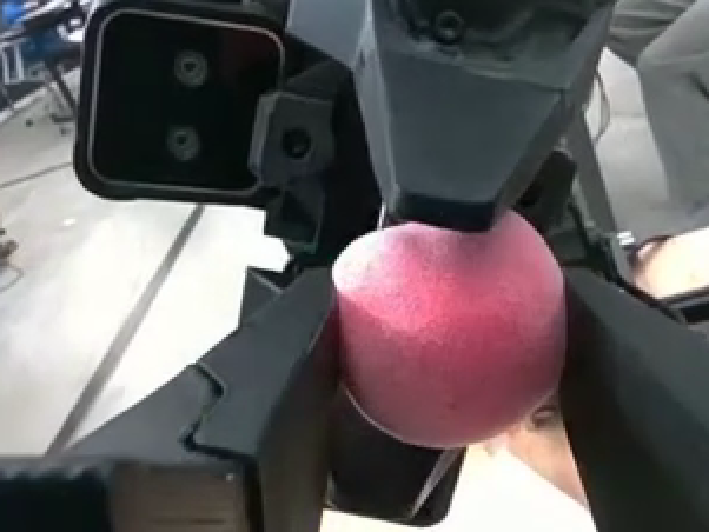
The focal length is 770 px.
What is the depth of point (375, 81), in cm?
11.8
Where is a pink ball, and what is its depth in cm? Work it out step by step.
Position in the image: (448, 297)
Edges: (441, 230), (465, 442)
Size in the image = sqrt((465 - 441)^2 + (442 - 230)^2) = 213 px
True size: about 2.7 cm
Depth = focal length * true size / size in the image = 770 * 2.7 / 213 = 9.8 cm
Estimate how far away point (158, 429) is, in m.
0.062
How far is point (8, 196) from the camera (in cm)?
548.6
